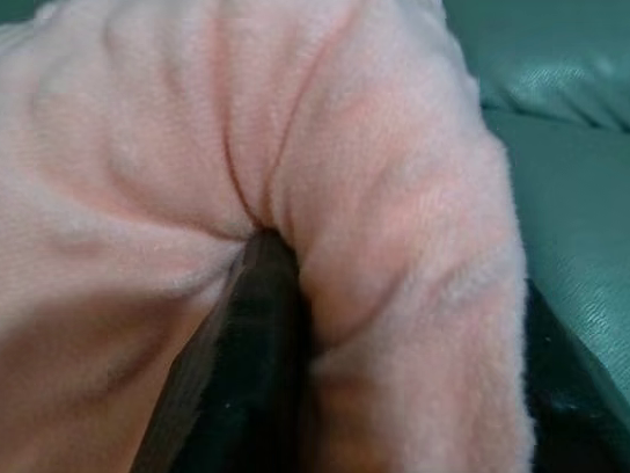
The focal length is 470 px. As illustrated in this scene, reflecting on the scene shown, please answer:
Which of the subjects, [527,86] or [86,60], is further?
[527,86]

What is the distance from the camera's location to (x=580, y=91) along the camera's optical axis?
0.23 meters

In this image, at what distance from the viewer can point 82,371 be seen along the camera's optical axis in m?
0.09

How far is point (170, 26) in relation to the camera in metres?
0.09

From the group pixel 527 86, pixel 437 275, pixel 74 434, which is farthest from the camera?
pixel 527 86

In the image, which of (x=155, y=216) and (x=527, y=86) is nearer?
(x=155, y=216)

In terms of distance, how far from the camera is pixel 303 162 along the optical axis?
0.08 m

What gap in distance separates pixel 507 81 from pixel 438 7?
5.24 inches

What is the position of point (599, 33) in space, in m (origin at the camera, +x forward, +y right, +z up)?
(0.237, 0.150, 0.107)

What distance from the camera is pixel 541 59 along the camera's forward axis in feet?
0.77

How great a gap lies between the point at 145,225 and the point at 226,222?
16 millimetres

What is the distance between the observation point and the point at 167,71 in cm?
8.9

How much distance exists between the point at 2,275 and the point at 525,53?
0.25m

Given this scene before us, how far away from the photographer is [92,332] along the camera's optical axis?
90 millimetres

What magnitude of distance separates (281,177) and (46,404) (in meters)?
0.06

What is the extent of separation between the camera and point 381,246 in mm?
64

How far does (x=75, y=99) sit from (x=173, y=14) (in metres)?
0.03

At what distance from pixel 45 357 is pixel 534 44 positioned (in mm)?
254

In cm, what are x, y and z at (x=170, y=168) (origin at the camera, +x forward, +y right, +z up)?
(9.1, -2.8, 1.3)

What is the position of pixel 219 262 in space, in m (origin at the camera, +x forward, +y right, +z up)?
(0.094, -0.019, -0.005)

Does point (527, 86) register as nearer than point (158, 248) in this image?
No

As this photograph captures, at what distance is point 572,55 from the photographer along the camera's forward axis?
23.5 cm

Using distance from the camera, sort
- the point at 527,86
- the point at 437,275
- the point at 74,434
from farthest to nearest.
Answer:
the point at 527,86 > the point at 74,434 > the point at 437,275
